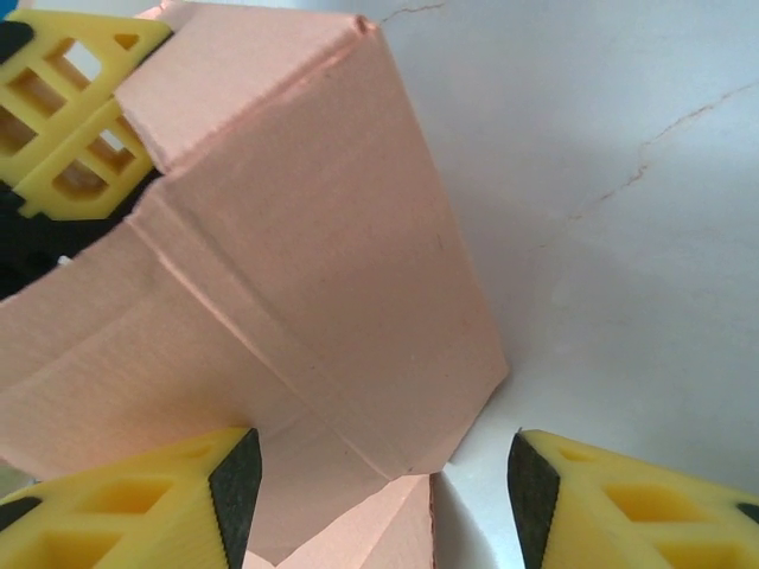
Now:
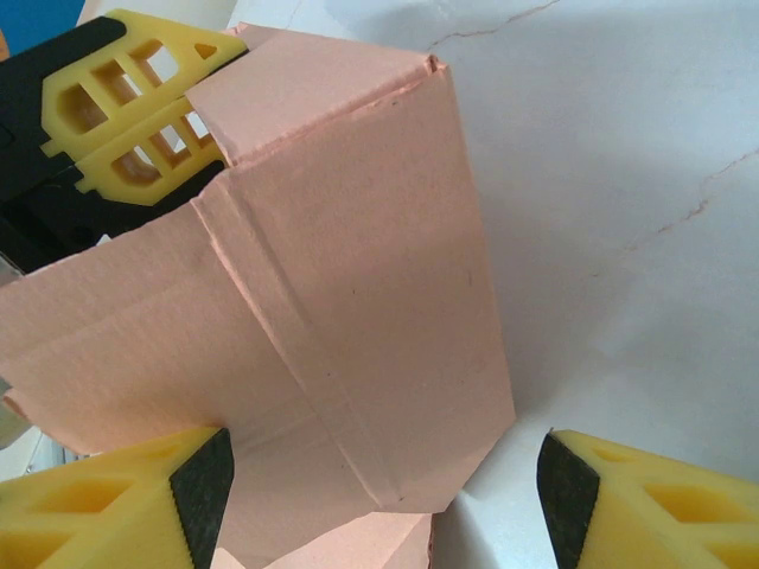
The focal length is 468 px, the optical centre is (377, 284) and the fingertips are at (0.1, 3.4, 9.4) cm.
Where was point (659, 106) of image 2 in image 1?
[599, 75]
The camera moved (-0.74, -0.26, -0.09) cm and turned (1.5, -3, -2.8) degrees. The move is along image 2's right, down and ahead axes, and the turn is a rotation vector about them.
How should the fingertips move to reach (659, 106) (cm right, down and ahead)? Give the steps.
Same point in image 1: (599, 75)
Lens distortion: small
Corrected for the turn = (599, 75) rotated by (-1.5, 3, 2.8) degrees = (637, 96)
Disparity in x = 637 − 659 = -22 px
Pixels from centre = 637 − 377 = 260 px
Depth = (focal length × move right − pixels from centre × move ahead) / disparity = (468 × (-0.74) − 260 × (-0.09)) / (-22) = (-346.32 − (-23.4)) / (-22) = -322.92 / (-22) = 14.7 cm
Right of the camera ≈ 9.0 cm
Down from the camera ≈ -5.7 cm
From the fingertips = (right, down, depth) − fingertips = (9.0, -5.7, 14.7) − (0.1, 3.4, 9.4) = (8.9, -9.1, 5.3) cm
Between the fingers? no
